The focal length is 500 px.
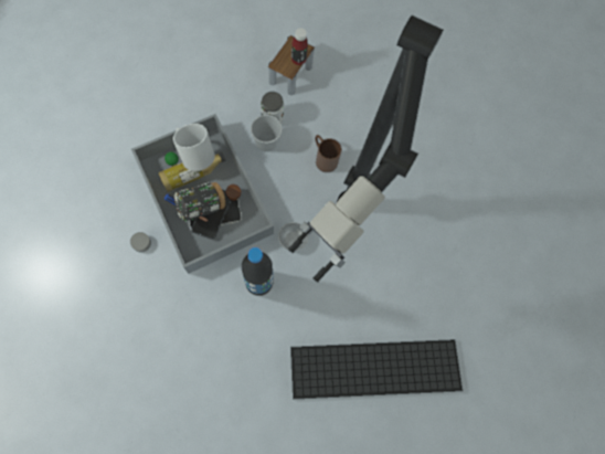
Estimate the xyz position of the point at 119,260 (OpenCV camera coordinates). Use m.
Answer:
(-0.503, 0.091, 1.360)

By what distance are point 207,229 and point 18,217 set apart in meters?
0.54

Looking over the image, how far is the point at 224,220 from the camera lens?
140.0cm

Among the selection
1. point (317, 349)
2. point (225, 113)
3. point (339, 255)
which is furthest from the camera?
point (225, 113)

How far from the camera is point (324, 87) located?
1.56 m

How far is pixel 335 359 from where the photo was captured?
4.246ft

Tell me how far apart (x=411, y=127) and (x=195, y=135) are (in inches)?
27.03

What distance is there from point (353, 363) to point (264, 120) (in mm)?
719

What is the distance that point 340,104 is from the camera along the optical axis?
154.7 centimetres

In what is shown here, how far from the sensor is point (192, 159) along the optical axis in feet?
4.38

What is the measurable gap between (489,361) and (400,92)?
80.4cm

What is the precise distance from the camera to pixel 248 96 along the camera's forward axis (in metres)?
1.54

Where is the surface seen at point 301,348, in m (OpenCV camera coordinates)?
(-0.002, 0.315, 1.301)

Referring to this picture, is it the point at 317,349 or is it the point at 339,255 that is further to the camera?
the point at 317,349

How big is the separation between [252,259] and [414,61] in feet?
1.68

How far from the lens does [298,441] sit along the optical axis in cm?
124.5

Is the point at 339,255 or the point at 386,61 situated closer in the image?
the point at 339,255

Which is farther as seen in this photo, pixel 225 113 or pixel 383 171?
pixel 225 113

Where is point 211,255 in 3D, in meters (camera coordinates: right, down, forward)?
(-0.240, 0.075, 1.309)

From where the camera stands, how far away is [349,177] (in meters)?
1.25

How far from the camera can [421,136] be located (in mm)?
1527

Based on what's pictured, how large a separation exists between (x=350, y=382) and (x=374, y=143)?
60.8cm

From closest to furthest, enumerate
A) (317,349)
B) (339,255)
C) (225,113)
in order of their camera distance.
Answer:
(339,255), (317,349), (225,113)
